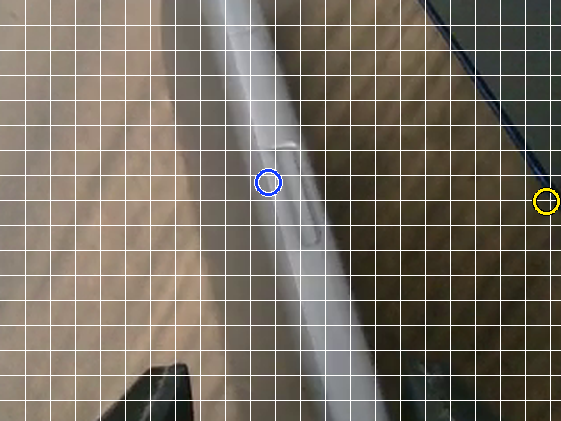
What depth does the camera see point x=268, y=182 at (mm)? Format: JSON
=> {"value_mm": 99}
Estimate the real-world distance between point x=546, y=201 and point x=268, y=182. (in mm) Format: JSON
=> {"value_mm": 46}
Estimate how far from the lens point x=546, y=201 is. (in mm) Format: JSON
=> {"value_mm": 111}
